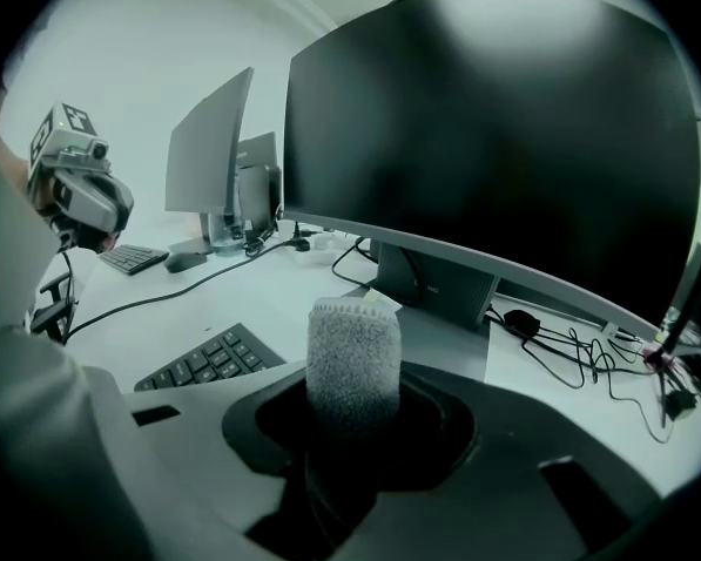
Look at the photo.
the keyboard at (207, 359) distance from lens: 13.1 centimetres
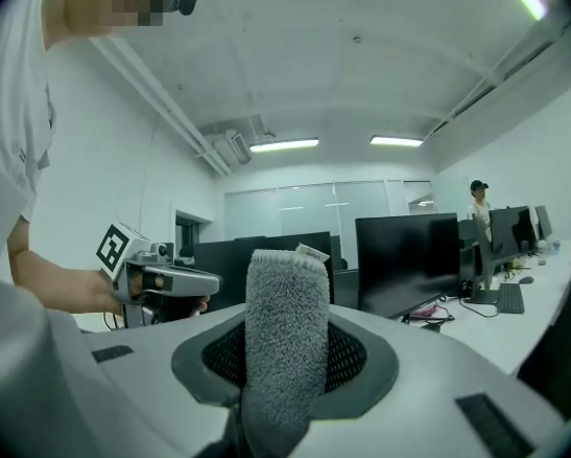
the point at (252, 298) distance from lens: 7.4 centimetres
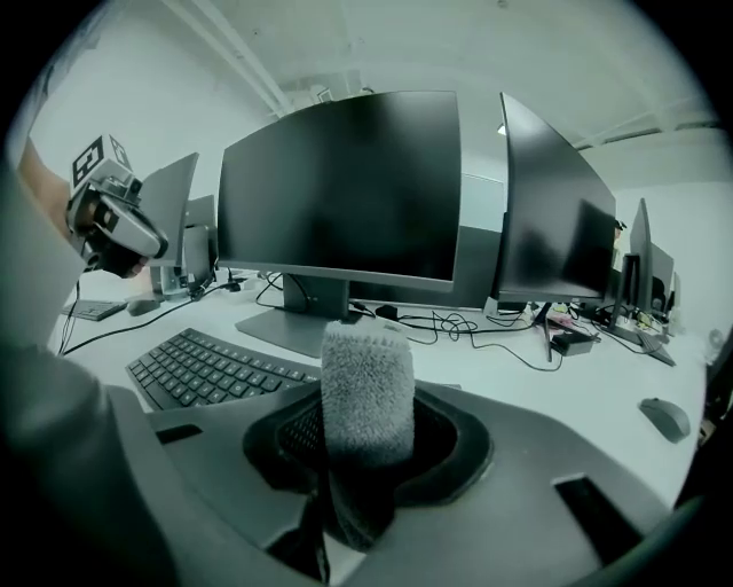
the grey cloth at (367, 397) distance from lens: 6.1 centimetres
